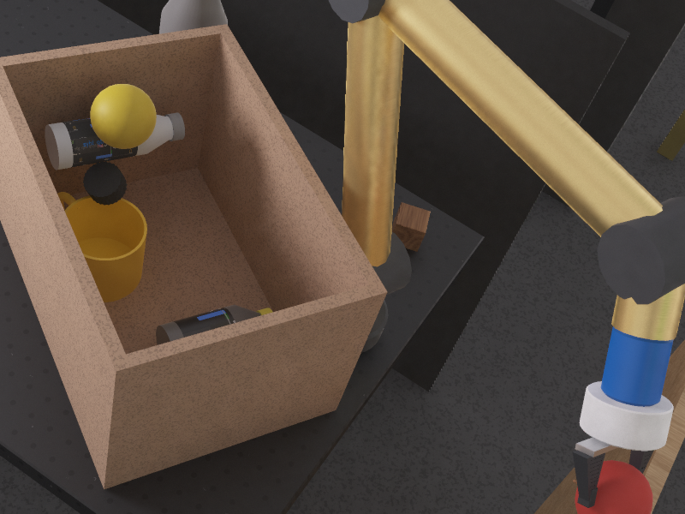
farther item, the cube located at (411, 225) vs the bottle located at (90, 148): The cube
measured depth of the cap located at (104, 183): 43 inches
the ball located at (123, 116) depth value: 41 inches
the point at (521, 292) observed depth: 95 inches
depth order the point at (177, 221) vs the point at (336, 121) - farther: The point at (336, 121)
camera-to-point at (169, 148) distance: 49 inches
the cap located at (104, 183) → the ball located at (123, 116) length: 4 inches
the point at (264, 234) range from camera: 45 inches
